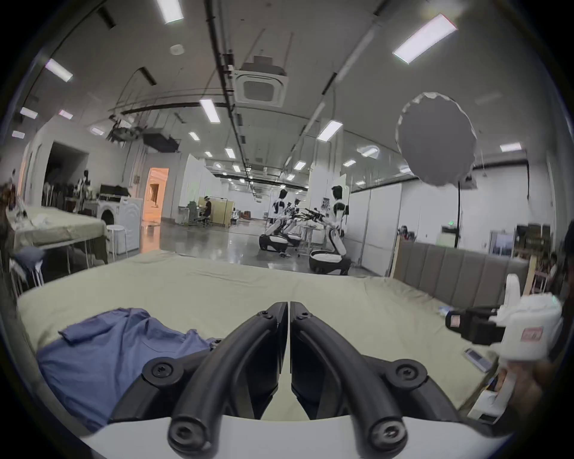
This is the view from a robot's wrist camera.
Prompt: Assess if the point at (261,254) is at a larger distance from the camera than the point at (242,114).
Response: No

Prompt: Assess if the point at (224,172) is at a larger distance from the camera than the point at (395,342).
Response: Yes

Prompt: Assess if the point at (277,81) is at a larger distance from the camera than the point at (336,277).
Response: Yes

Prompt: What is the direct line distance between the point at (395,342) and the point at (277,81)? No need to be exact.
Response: Approximately 3.7 metres

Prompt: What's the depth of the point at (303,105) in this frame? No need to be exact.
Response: Approximately 5.1 metres

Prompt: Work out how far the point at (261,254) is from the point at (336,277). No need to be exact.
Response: Approximately 2.8 metres

